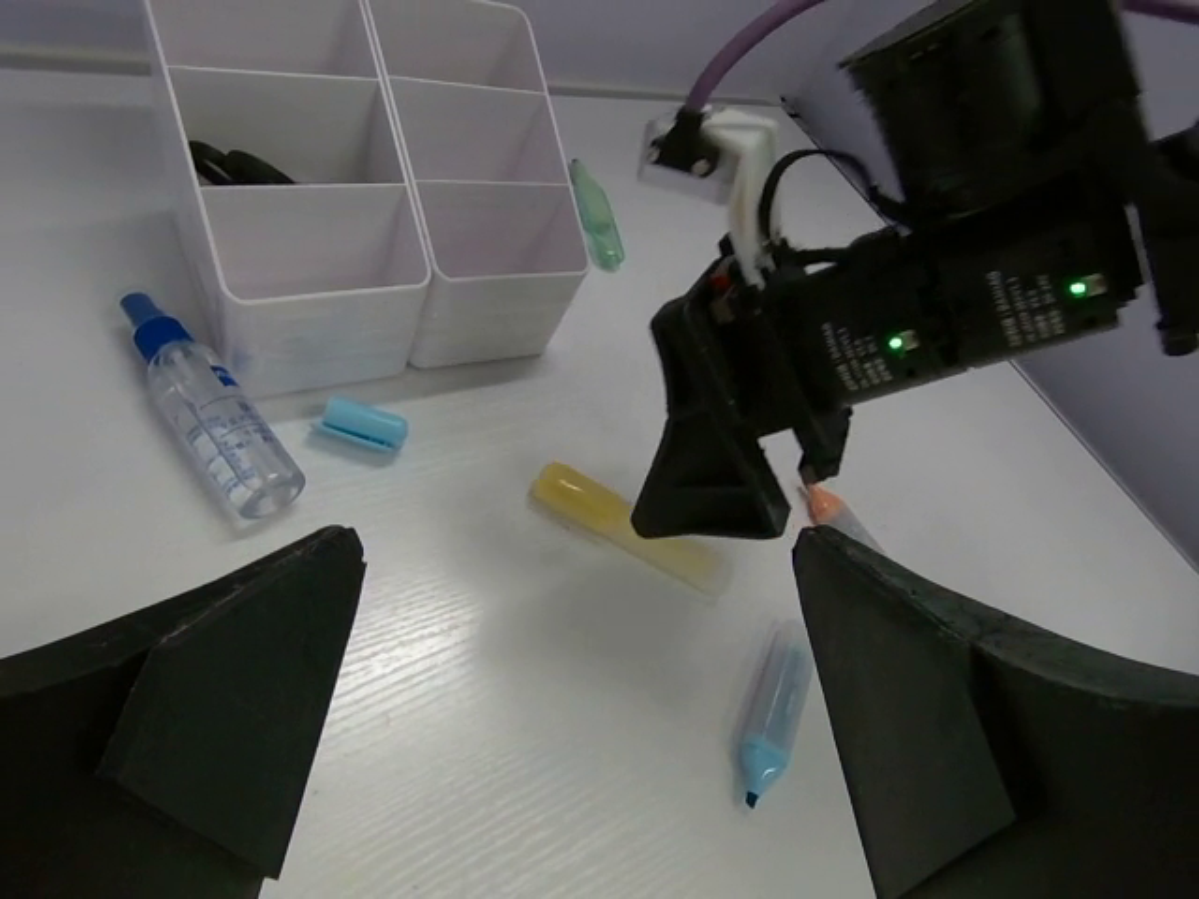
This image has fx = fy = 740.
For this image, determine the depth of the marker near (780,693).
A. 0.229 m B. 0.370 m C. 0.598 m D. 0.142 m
B.
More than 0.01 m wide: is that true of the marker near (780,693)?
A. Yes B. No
A.
